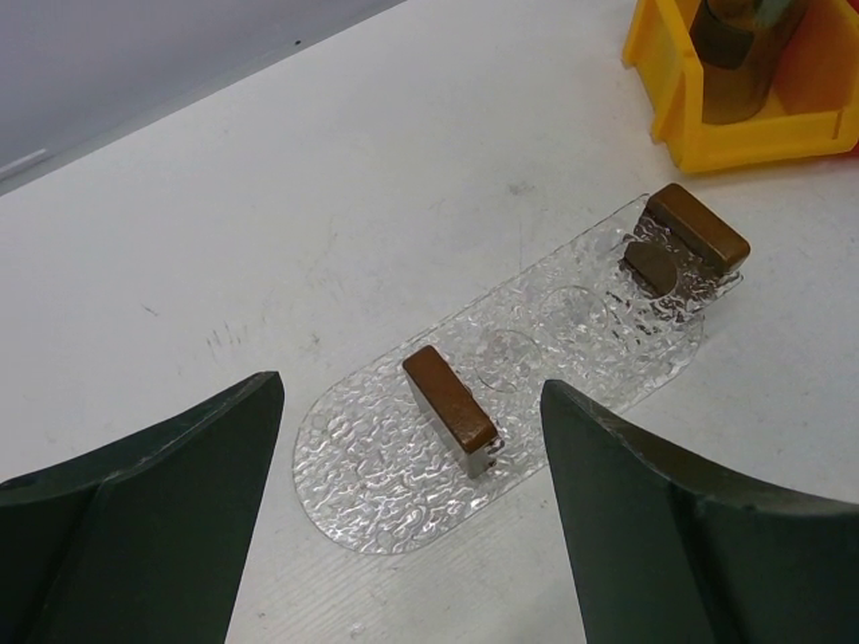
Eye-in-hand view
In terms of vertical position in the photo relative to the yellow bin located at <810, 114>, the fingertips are further down.
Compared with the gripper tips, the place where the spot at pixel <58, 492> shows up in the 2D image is lower.
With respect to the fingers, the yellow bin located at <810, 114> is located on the right.
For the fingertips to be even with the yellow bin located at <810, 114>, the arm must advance 265 millimetres.
